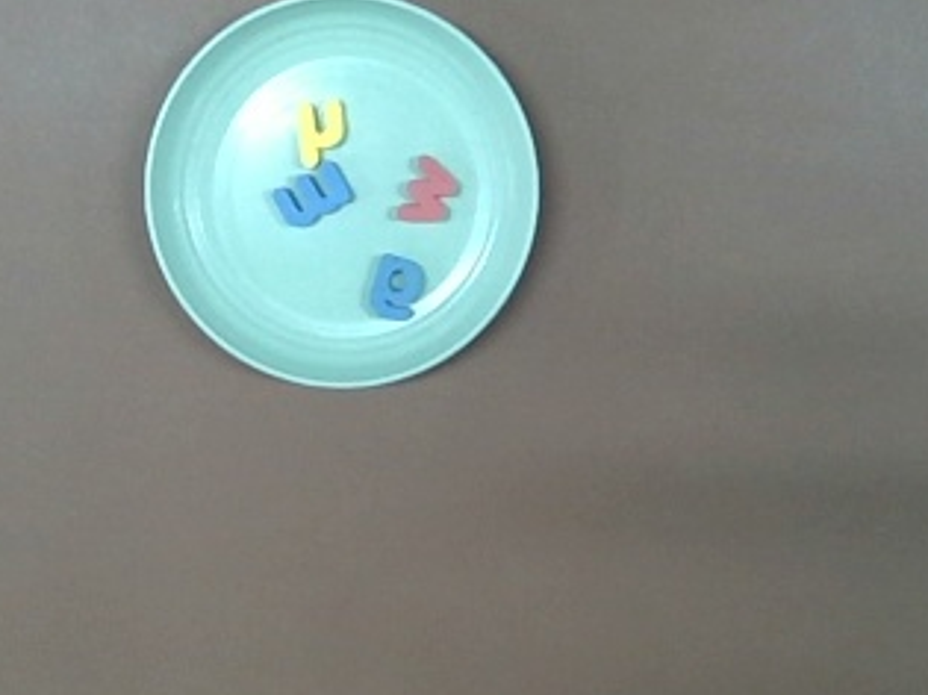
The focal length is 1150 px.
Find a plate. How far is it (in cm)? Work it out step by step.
Location: (340, 151)
Edge pixels: (145, 189), (537, 189)
Apparent size = 537 − 145 = 392 px
Real size ≈ 20.0 cm
Depth = focal length × real size ÷ apparent size = 1150 × 20.0 ÷ 392 = 58.7 cm
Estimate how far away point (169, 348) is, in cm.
62.2
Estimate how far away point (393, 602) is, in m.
0.639
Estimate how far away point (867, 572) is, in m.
0.621
